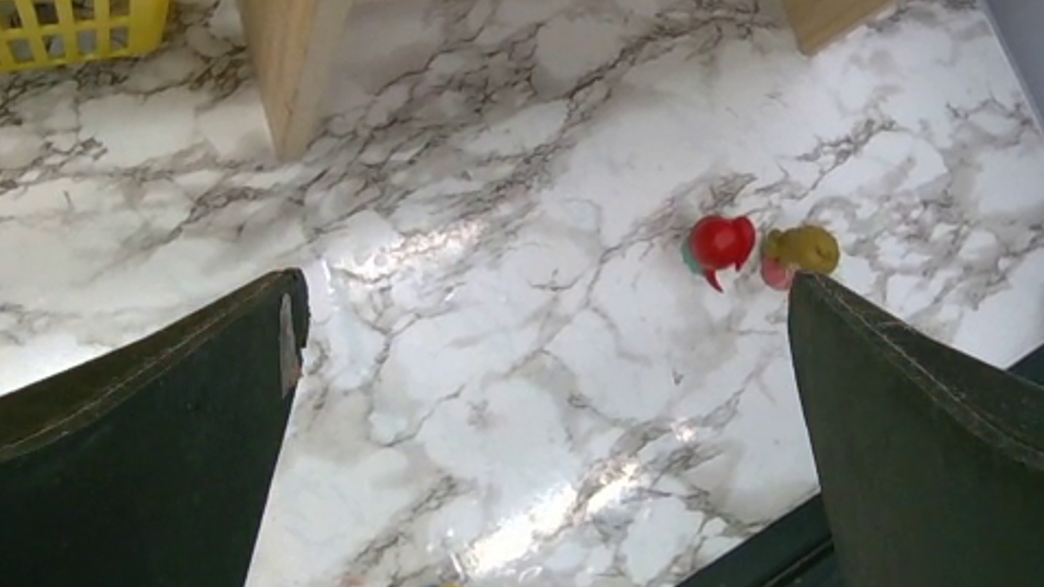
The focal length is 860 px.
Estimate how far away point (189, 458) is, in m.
0.105
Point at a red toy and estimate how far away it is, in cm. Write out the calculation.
Position in the image: (718, 244)
Opposite edges: (696, 273), (741, 217)
Apparent size = √((741 - 696)² + (273 - 217)²) = 72 px
True size ≈ 4.6 cm
Distance from the camera = focal length × true size / apparent size = 860 × 4.6 / 72 = 54.9 cm
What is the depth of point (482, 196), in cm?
52.5
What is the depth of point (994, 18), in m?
0.781
